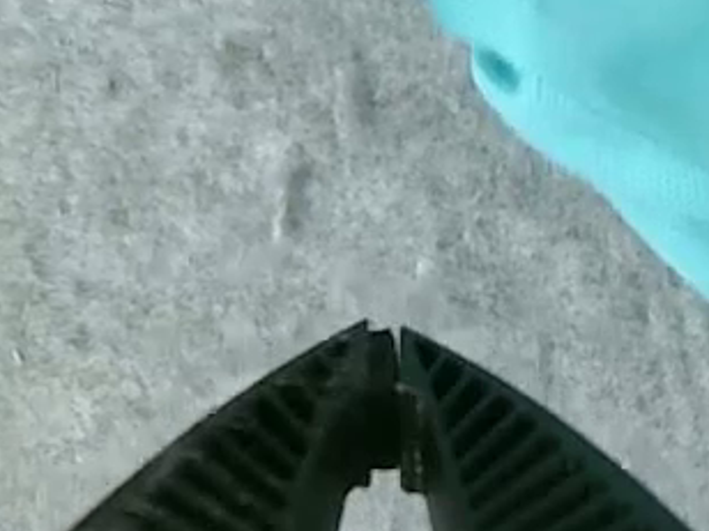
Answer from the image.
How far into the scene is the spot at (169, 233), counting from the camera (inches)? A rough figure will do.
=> ~10 inches
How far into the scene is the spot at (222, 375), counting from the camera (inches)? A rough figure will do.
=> ~10 inches
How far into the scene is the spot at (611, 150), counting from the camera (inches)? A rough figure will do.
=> ~8 inches
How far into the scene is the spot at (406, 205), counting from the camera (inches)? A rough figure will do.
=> ~9 inches
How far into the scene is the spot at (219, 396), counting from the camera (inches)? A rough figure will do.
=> ~10 inches
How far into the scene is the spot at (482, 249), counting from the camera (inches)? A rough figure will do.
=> ~9 inches
